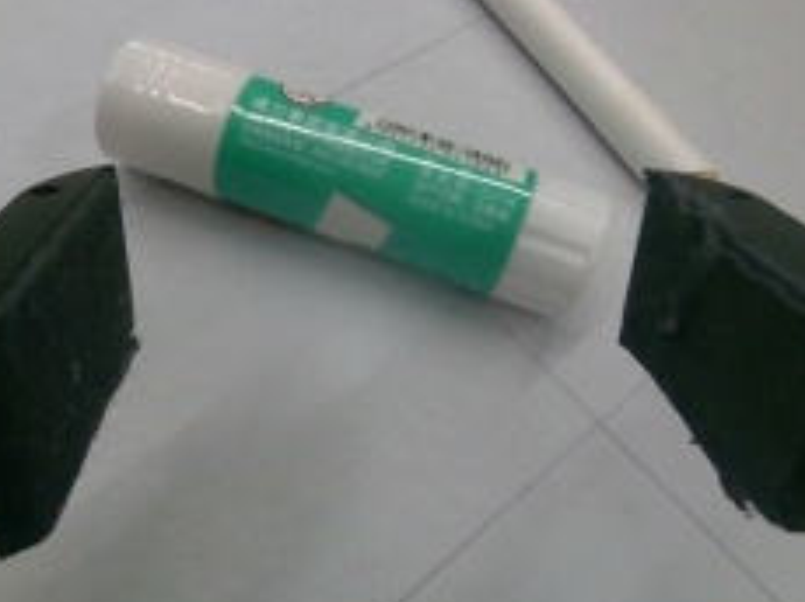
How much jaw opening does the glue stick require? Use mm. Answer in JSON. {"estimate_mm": 24}
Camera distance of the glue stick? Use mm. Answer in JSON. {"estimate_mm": 137}
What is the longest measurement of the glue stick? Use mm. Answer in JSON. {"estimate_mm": 95}
